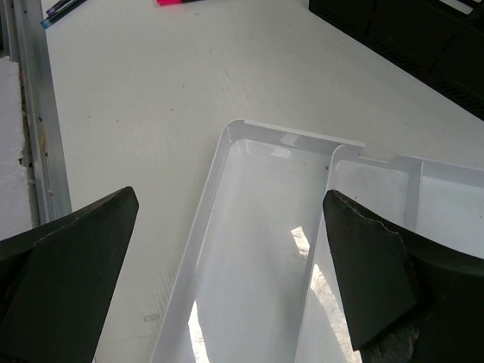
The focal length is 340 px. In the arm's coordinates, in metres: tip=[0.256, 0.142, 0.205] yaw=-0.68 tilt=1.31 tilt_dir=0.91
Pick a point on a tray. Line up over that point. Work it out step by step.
Tray: at (255, 296)
Going straight down, the gripper lands at: (250, 257)
Gap right in the picture: about 0.004 m
Gap up in the picture: about -0.034 m
Picture right, in the arm's axes = (cos(yaw), sin(yaw)) = (cos(-0.68), sin(-0.68)) = (0.778, -0.629)
Picture up, in the arm's axes = (-sin(yaw), cos(yaw)) = (0.629, 0.778)
Move = gap right * picture right + gap up * picture up = 0.004 * (0.778, -0.629) + (-0.034) * (0.629, 0.778) = (-0.018, -0.029) m
Target = tip + move = (0.256, 0.142) + (-0.018, -0.029) = (0.238, 0.113) m
Distance to move = sqrt((-0.018)^2 + (-0.029)^2) = 0.034 m
Lined up before moving (within 0.02 m)? 0.034 >= 0.02, so no
